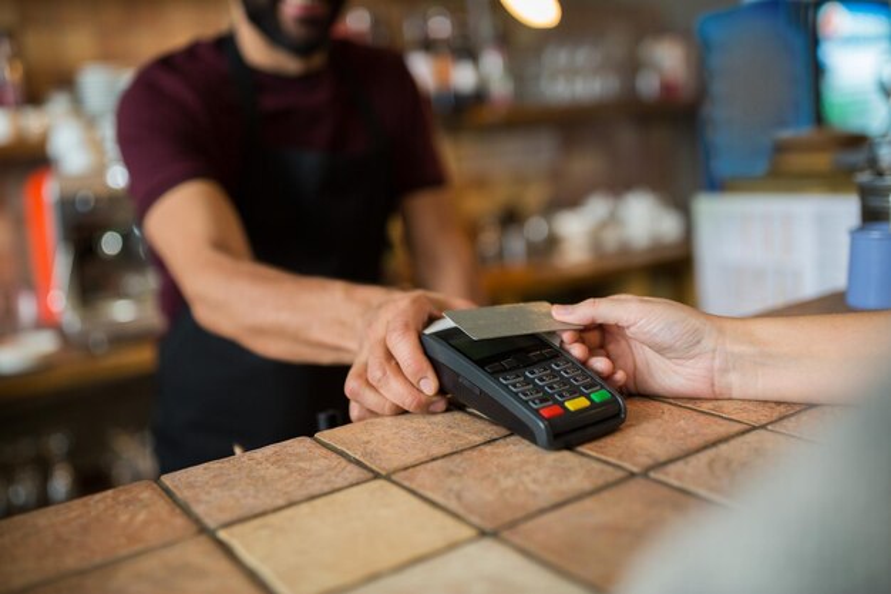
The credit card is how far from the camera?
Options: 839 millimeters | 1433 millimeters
839 millimeters
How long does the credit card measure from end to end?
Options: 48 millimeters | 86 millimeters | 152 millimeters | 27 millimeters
86 millimeters
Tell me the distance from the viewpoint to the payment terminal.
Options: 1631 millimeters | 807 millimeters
807 millimeters
